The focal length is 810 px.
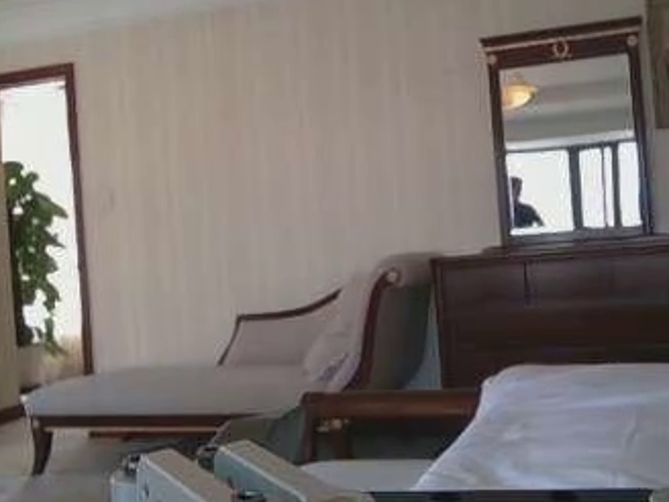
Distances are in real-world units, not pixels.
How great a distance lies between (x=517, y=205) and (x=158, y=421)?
1862 mm

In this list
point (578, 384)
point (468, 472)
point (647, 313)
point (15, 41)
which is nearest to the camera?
point (468, 472)

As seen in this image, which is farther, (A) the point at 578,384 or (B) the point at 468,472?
(A) the point at 578,384

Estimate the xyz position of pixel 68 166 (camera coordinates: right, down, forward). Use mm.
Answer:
(-1507, -488, 4847)

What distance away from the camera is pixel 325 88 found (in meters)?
4.049

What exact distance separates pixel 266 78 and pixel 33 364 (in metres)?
2.447

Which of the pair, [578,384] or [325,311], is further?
[325,311]

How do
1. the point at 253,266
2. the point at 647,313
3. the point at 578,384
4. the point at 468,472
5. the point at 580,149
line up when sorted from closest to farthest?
the point at 468,472 < the point at 578,384 < the point at 647,313 < the point at 580,149 < the point at 253,266

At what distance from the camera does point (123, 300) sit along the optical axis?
451.5cm

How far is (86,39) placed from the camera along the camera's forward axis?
14.971 ft

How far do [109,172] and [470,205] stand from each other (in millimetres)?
2002

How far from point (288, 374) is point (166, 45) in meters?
1.920

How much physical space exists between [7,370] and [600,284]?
11.995 feet

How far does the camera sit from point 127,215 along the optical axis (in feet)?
14.739

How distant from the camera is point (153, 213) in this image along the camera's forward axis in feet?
14.544

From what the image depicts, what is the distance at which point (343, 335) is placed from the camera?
342.7cm

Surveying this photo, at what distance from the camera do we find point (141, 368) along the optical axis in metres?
4.226

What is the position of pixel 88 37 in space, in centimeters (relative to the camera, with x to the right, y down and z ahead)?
(-131.8, -116.1, 455.7)

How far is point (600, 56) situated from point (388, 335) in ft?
5.178

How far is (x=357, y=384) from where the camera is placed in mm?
3212

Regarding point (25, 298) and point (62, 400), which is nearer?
point (62, 400)

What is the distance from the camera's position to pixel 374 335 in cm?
323.8

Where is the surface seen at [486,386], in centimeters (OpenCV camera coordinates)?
(34.0, 30.3, 177.0)
